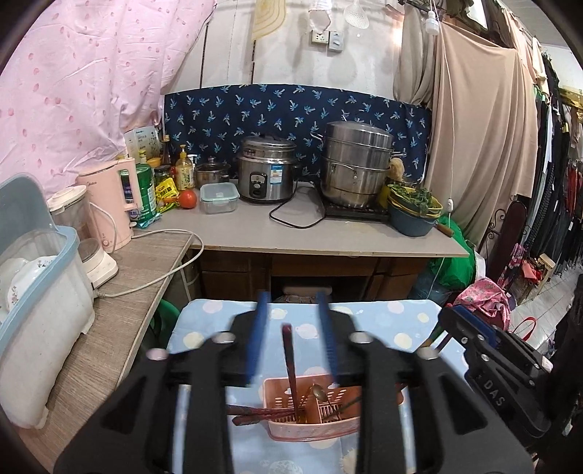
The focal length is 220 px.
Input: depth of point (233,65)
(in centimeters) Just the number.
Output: 90.3
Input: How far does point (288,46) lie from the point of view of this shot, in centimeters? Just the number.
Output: 87.1
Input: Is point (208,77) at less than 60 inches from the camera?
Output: Yep.
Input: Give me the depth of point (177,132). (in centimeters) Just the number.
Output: 98.9
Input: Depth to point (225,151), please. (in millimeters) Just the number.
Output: 1083
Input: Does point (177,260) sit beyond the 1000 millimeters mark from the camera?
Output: Nope.
